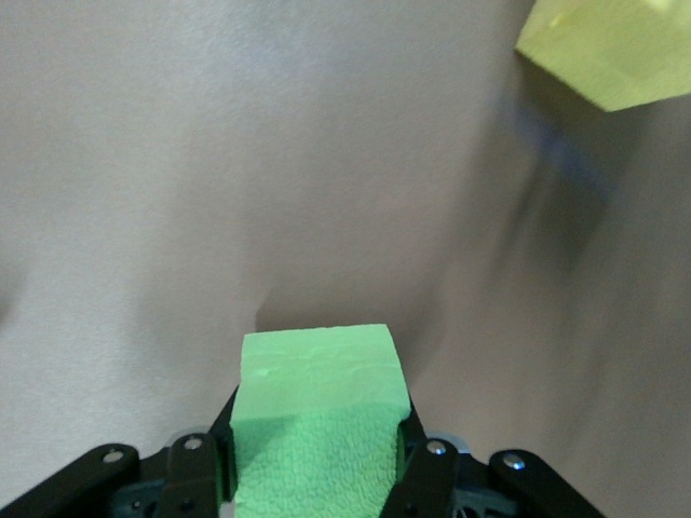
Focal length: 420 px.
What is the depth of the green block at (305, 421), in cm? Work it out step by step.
Real span: about 5.0 cm
Edge pixels: (231, 421), (400, 421)
Span in pixels = 400 - 231 = 169 px
Distance from the camera = focal length * real span / span in pixels = 420 * 5.0 / 169 = 12.4 cm
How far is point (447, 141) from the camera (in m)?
0.185
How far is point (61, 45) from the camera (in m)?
0.151
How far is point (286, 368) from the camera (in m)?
0.143
